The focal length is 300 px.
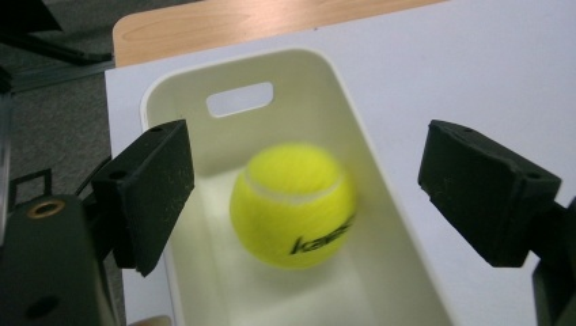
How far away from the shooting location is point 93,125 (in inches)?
40.97

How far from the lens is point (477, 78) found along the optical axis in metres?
0.273

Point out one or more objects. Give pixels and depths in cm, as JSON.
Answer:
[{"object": "yellow tennis ball", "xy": [292, 204], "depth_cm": 15.0}, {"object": "bin", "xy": [317, 101], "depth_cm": 17.2}]

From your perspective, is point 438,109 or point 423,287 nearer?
point 423,287

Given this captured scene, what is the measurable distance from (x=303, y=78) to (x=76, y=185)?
1055 millimetres

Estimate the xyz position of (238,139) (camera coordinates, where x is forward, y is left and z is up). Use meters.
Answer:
(0.207, 0.035, 0.017)

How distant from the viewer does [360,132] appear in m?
0.136

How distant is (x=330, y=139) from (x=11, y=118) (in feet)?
4.439

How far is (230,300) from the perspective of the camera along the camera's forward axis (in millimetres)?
192

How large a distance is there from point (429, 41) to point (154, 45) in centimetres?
28.5

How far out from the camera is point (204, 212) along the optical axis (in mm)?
212

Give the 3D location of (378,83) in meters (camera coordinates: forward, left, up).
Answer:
(0.268, -0.082, 0.073)

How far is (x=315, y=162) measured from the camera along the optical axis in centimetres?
15.8

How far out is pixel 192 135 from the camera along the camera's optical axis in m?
0.188

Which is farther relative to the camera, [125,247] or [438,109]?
[438,109]

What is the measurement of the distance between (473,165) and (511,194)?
0.042ft

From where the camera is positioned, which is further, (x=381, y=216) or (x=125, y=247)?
(x=381, y=216)

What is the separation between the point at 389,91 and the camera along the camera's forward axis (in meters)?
0.264
